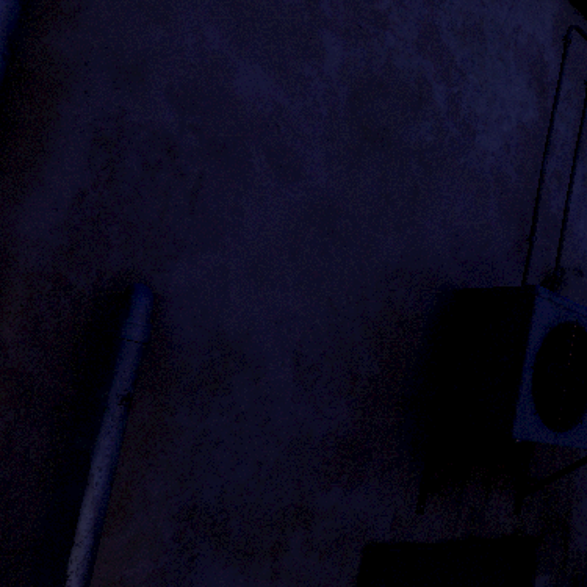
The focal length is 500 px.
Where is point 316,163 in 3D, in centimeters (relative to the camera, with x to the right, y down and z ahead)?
(9, -42, 173)

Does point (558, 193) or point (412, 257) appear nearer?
point (412, 257)

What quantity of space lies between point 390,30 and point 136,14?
0.89 metres

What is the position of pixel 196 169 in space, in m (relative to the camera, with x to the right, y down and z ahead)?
(-0.26, -0.34, 1.55)

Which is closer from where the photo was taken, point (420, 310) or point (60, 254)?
point (60, 254)

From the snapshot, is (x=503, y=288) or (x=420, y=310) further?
(x=420, y=310)

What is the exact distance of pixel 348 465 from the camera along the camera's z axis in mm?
1744

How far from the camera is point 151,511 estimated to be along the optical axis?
1436 mm

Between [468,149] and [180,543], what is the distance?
5.94ft

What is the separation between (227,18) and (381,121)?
1.93 feet

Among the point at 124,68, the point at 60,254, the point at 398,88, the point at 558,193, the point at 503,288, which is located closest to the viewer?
the point at 60,254

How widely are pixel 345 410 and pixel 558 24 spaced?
2112 mm

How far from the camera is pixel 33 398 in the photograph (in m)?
1.33

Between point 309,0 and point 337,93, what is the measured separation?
0.28 m

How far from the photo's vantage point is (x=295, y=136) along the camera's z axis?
1.70 m

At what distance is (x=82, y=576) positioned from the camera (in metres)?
1.23

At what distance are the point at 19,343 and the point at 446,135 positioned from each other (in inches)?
64.3

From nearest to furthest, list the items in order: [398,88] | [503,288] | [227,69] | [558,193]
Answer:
1. [227,69]
2. [503,288]
3. [398,88]
4. [558,193]

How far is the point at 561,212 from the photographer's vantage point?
238 cm

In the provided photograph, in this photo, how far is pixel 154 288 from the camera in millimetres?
1476

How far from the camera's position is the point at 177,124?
1.53 metres

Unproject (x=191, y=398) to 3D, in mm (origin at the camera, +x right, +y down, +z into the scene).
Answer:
(-290, 314, 1506)

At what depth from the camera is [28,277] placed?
4.42 feet
